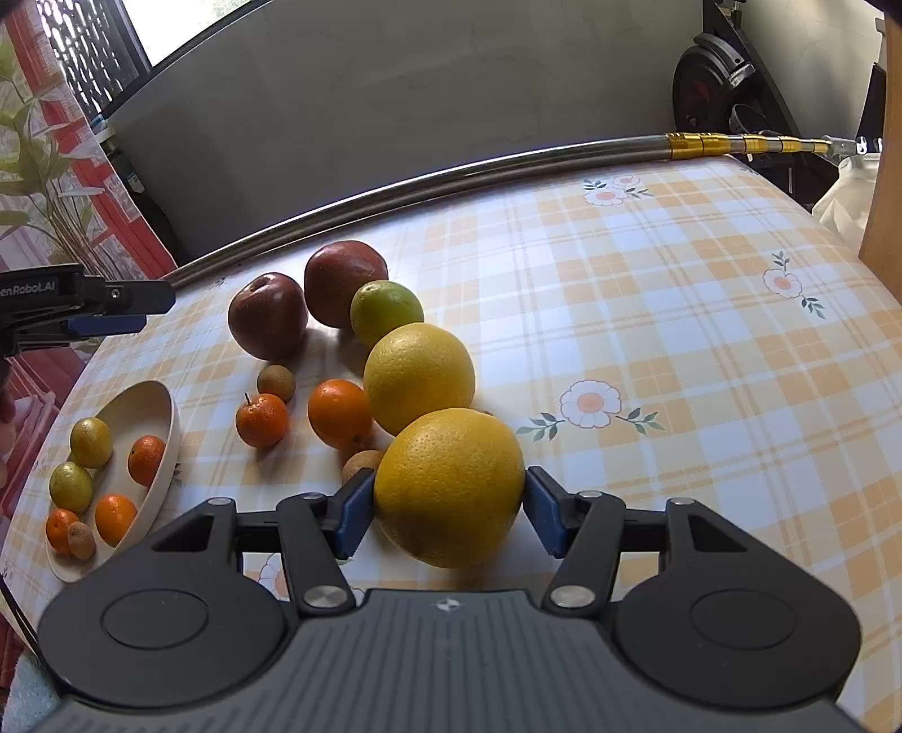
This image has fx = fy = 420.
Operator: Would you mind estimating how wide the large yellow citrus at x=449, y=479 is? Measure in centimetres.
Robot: 4.3 centimetres.
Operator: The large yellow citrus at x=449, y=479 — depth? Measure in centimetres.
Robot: 11.2 centimetres.
